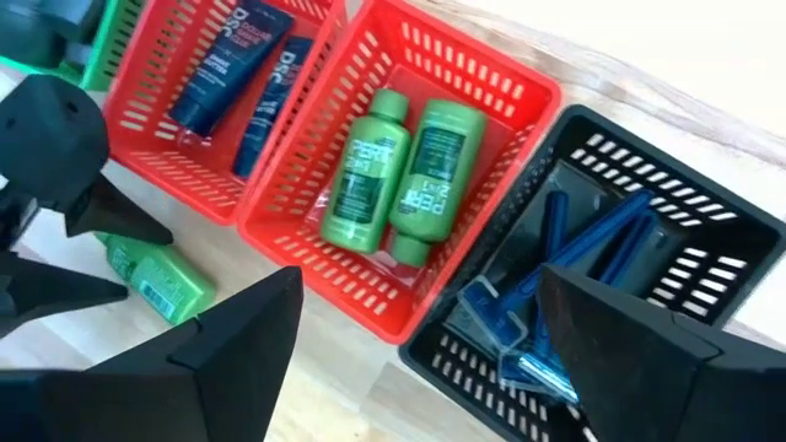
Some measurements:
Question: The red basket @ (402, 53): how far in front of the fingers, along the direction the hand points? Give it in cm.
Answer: 17.1cm

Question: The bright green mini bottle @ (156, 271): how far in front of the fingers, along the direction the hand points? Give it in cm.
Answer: 14.7cm

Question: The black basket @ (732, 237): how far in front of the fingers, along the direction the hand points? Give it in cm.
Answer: 8.1cm

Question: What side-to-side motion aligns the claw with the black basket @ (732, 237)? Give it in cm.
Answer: right 15.4cm

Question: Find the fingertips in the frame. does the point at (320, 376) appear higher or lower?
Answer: lower

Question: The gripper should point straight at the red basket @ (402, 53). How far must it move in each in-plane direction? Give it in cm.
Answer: left 0.4cm; up 6.5cm

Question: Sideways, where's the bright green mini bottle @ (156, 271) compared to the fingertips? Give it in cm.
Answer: left 17.2cm

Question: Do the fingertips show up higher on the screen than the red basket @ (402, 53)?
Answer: no

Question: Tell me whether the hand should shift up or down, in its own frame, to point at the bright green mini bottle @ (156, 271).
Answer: down

